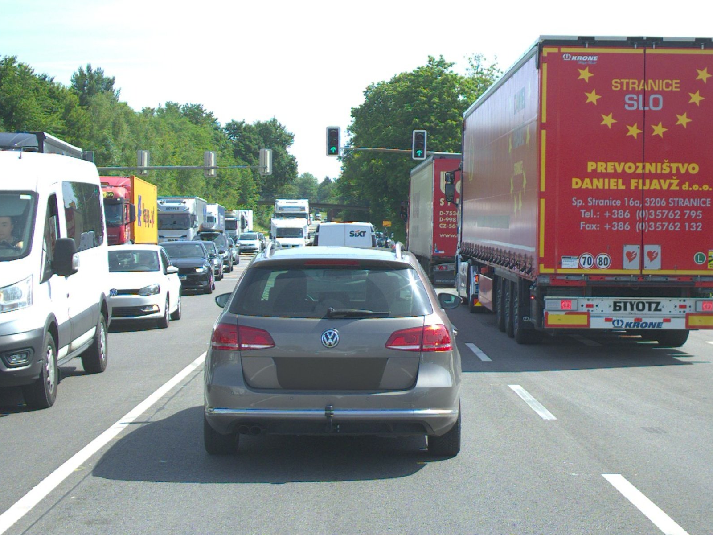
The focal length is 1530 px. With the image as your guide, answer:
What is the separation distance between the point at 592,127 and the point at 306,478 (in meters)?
9.56

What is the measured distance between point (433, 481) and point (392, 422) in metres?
0.54

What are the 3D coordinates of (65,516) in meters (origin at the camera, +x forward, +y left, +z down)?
(8.39, 1.59, 1.36)

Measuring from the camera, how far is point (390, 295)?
9.63 m

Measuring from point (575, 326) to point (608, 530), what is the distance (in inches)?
417

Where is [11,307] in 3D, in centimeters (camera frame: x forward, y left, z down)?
(1373, 310, 36)

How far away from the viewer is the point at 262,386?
9430 mm

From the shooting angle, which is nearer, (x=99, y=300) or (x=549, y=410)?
(x=549, y=410)

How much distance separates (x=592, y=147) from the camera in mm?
18323

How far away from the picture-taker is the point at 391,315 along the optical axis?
9.49m

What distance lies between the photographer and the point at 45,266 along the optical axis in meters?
14.3

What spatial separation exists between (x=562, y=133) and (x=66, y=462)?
31.9ft

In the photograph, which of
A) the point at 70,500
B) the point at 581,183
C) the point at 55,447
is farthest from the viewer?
the point at 581,183

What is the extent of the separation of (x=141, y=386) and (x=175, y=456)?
521 cm

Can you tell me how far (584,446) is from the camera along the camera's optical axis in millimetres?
11303

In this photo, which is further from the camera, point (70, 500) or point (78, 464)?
point (78, 464)

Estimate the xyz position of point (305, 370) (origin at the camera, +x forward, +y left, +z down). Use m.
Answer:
(9.41, 0.31, 0.63)

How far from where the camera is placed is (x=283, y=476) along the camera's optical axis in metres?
9.76

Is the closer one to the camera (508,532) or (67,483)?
(508,532)

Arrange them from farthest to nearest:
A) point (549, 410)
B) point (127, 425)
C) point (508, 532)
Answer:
1. point (549, 410)
2. point (127, 425)
3. point (508, 532)

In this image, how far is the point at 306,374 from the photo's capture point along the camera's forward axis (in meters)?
9.40

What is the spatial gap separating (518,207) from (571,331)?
4577 mm

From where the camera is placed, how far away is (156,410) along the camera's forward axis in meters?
13.4
